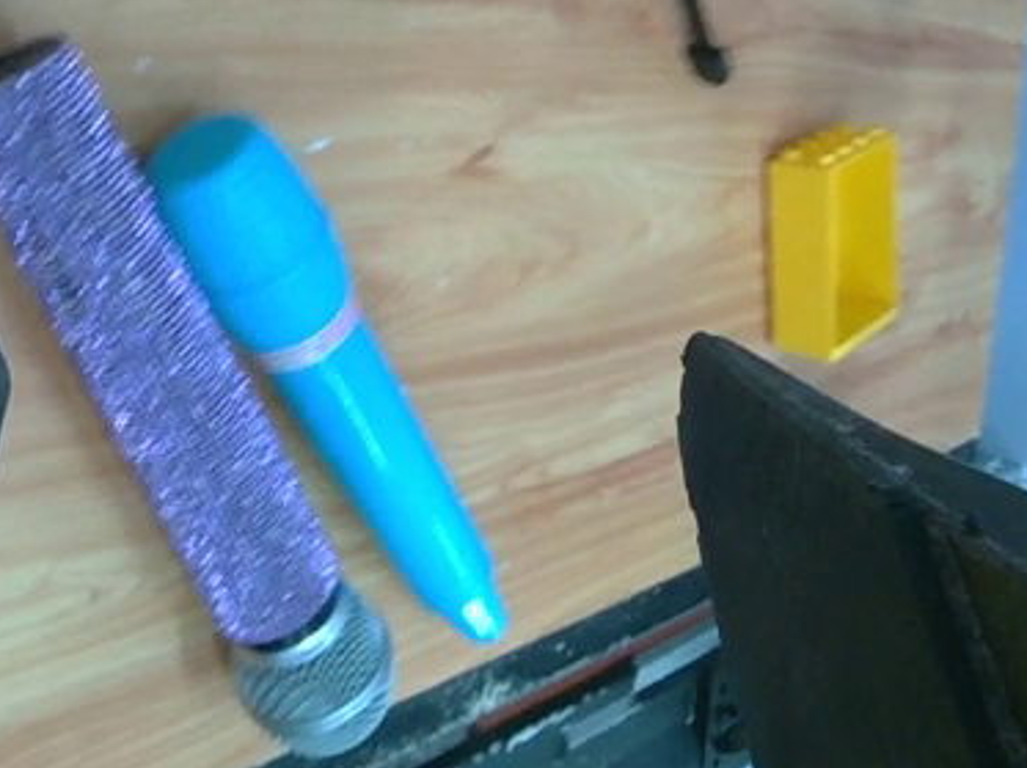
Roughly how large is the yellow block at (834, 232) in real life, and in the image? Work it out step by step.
True size ≈ 11.0 cm
Endpoints: (834, 128), (834, 359)
Size in the image = 359 - 128 = 231 px
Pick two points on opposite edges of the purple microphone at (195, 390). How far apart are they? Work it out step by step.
True size ≈ 3.9 cm
Endpoints: (112, 434), (242, 367)
Size in the image = √((242 - 112)² + (434 - 367)²) = 146 px
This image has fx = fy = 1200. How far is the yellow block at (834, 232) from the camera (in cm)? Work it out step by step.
Depth = focal length · true size / size in the image = 1200 · 11.0 / 231 = 57.1 cm
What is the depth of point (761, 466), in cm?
11.8
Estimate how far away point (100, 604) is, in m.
0.354
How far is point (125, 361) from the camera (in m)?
0.309
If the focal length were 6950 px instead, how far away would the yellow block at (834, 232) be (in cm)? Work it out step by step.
Depth = focal length · true size / size in the image = 6950 · 11.0 / 231 = 331.0 cm
